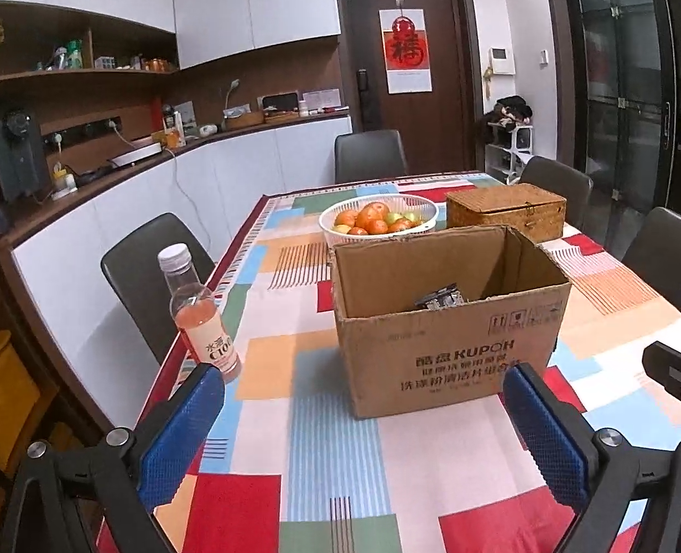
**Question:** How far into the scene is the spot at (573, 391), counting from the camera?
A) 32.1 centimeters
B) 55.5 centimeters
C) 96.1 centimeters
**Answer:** A

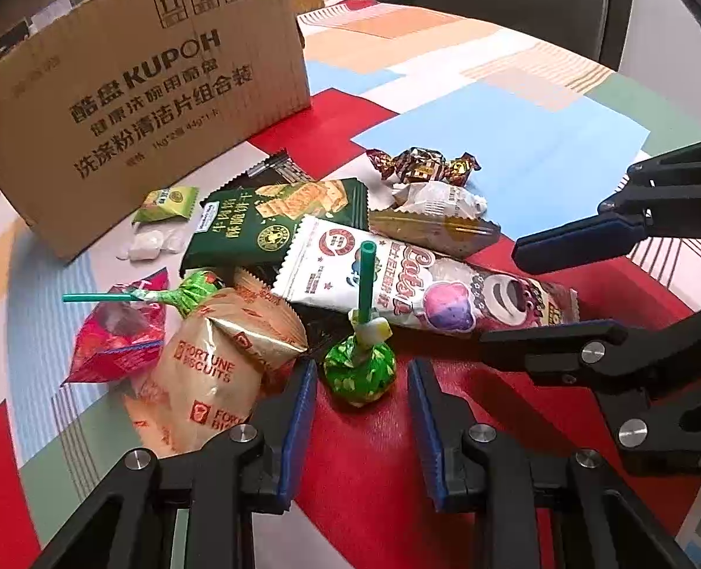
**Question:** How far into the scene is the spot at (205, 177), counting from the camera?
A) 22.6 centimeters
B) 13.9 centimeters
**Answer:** A

